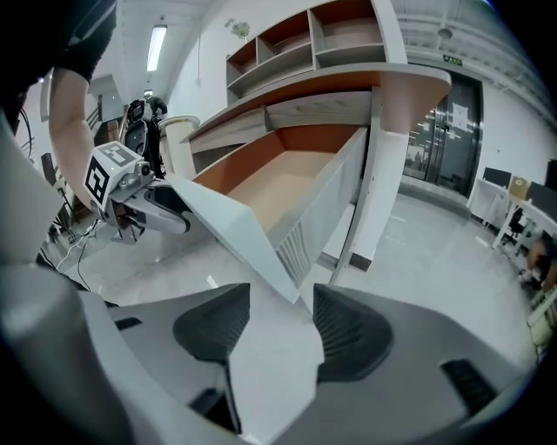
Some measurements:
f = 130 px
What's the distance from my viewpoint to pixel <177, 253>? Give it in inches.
33.4
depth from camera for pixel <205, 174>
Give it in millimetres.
188
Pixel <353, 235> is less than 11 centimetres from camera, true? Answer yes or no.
no
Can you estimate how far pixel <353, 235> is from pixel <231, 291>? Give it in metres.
0.224
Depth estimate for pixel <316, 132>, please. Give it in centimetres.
20.8
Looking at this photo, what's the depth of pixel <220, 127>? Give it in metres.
0.359
